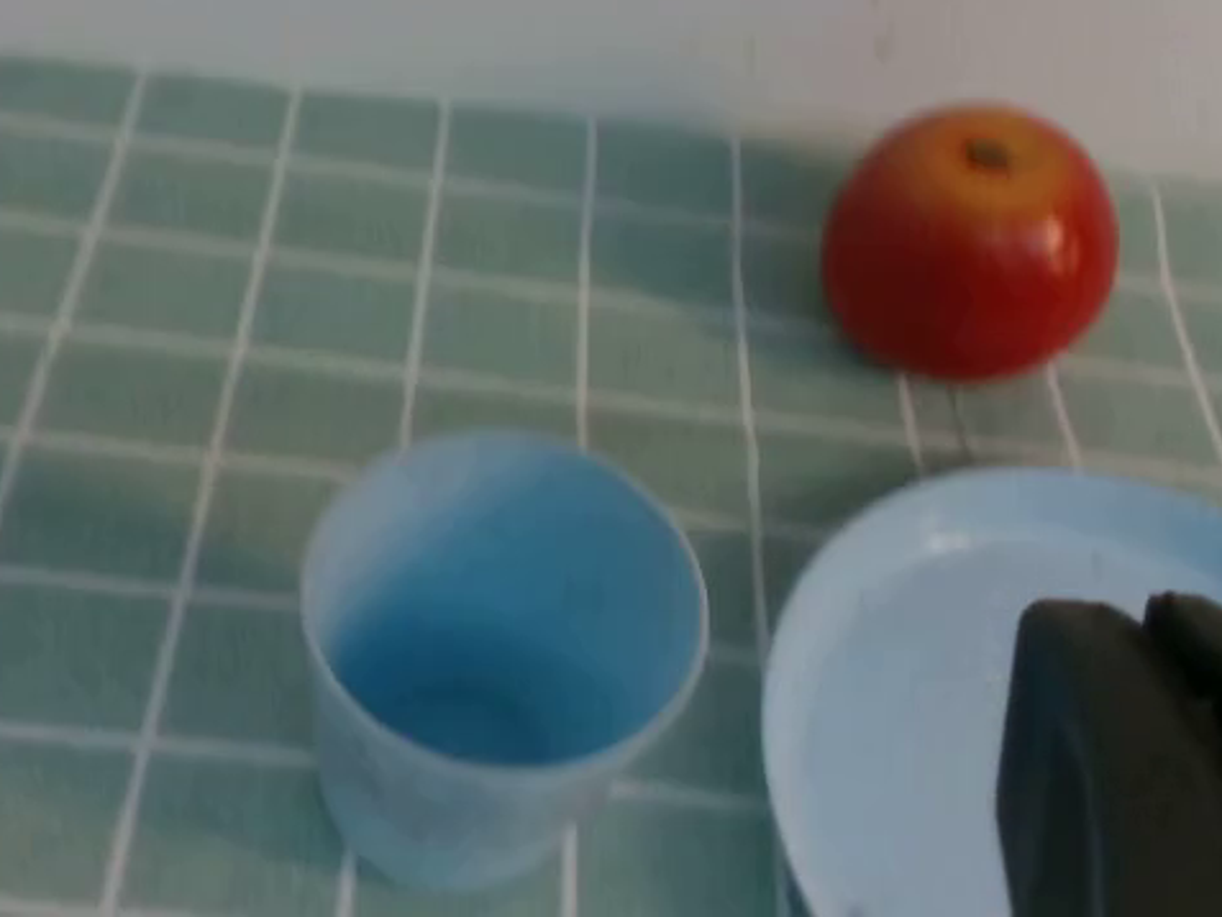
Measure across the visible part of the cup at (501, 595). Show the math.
Actual span ≈ 9.2 cm
Edge pixels: (484, 430), (531, 866)
Span in the image = √((531 − 484)² + (866 − 430)²) = 439 px
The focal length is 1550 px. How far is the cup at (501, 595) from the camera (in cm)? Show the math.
Distance from the camera = focal length × actual span / span in the image = 1550 × 9.2 / 439 = 32.5 cm
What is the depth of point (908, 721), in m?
0.382
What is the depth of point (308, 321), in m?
0.449
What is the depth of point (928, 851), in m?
0.360
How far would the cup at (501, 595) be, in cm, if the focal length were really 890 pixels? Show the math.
Distance from the camera = focal length × actual span / span in the image = 890 × 9.2 / 439 = 18.7 cm
